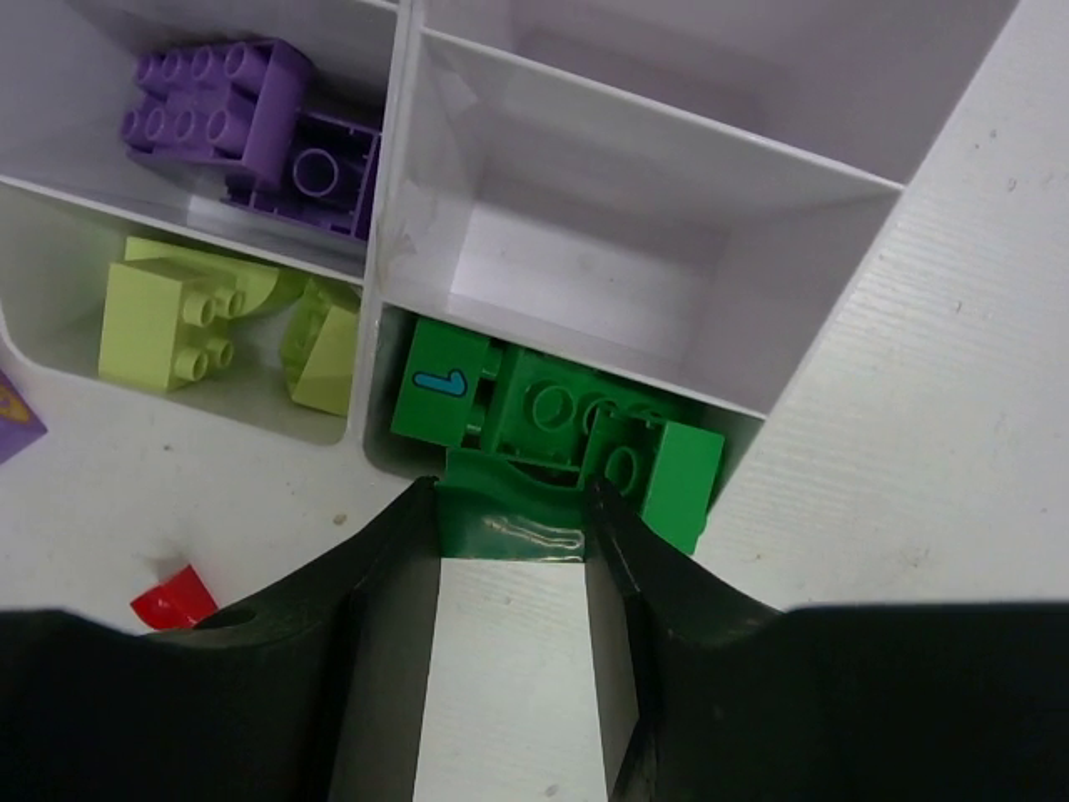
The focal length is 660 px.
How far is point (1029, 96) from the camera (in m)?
0.221
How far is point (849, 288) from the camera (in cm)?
13.1
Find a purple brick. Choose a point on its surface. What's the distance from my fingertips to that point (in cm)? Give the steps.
Where the fingertips would meet: at (514, 491), depth ≈ 14.9 cm
Purple brick: at (221, 104), depth ≈ 16.3 cm
Forward = object depth - fingertip depth = 16.3 - 14.9 = 1.4 cm
Right of the fingertips ≈ -7.4 cm
Down from the fingertips ≈ -9.4 cm
Straight-line distance = √(forward² + right² + down²) = √(1.4² + (-7.4)² + (-9.4)²) = 12.0 cm
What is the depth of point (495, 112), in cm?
15.5
